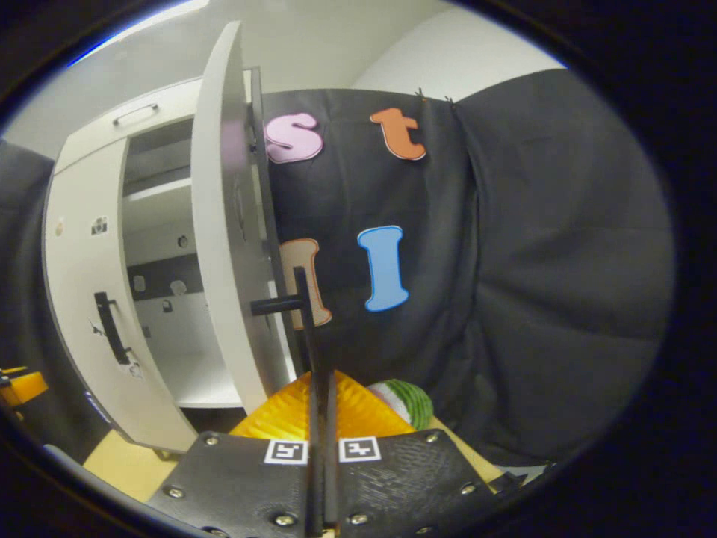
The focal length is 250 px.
Prompt: I want to know how far the surface at [155, 323] is from the camera. (Unit: mm) Reply in plain English.
Response: 481 millimeters.

Prompt: how far away is the surface at [444, 125] from the camera in this shot
(Unit: mm) Reply in plain English.
Response: Depth: 750 millimeters.

Prompt: Tell me how far into the scene the green striped ball at [403, 400] sits, measured from the camera. (Unit: mm) Reply in plain English.
Response: Estimated at 603 millimeters.

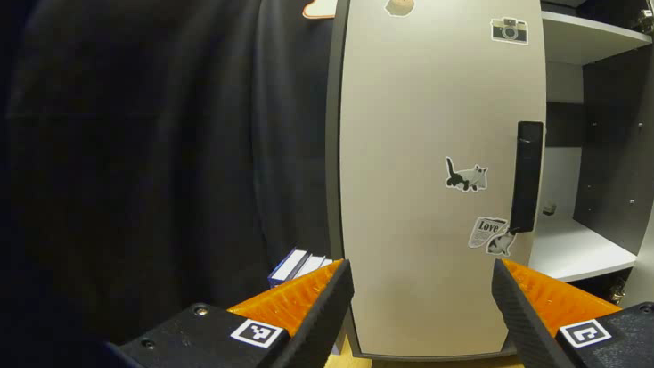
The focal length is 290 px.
Prompt: I want to know how far the black handle at [527, 175] is from the camera. (Unit: mm) Reply in plain English.
Response: 248 millimeters.

Prompt: how far away is the surface at [407, 73] from the camera in this shot
(Unit: mm) Reply in plain English.
Response: Depth: 292 millimeters.

Prompt: Tell me how far into the scene the surface at [574, 228] sits, measured from the camera. (Unit: mm) Reply in plain English.
Response: Estimated at 463 millimeters.

